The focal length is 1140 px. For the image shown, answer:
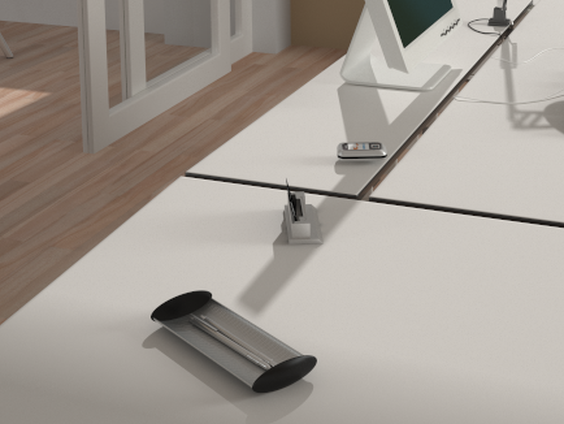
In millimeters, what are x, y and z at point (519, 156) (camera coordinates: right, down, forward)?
(405, -94, 1982)

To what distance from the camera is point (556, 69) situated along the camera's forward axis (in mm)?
2499

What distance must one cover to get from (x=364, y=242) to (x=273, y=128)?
0.54 metres

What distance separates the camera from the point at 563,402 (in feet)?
4.19

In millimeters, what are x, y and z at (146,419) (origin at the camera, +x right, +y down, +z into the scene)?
(-141, 209, 1256)

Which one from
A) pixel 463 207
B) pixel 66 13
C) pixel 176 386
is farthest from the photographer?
pixel 66 13

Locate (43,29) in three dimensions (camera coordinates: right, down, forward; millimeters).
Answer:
(-1263, -947, 5986)

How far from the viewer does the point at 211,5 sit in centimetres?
491

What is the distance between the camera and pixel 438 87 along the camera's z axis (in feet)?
7.80

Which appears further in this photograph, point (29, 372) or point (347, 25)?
point (347, 25)

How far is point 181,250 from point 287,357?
0.34 meters

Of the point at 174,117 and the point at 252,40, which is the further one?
the point at 252,40

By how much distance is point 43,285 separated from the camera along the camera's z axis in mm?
3163

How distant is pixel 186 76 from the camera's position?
4.74m

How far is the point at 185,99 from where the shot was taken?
187 inches

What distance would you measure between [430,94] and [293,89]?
2.56m

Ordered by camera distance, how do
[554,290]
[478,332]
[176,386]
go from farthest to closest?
[554,290]
[478,332]
[176,386]

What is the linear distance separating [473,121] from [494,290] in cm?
70

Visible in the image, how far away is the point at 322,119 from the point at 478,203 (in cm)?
49

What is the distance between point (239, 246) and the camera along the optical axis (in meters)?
1.65

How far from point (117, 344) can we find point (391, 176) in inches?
25.9

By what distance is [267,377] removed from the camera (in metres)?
1.29

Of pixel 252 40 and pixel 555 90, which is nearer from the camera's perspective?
pixel 555 90
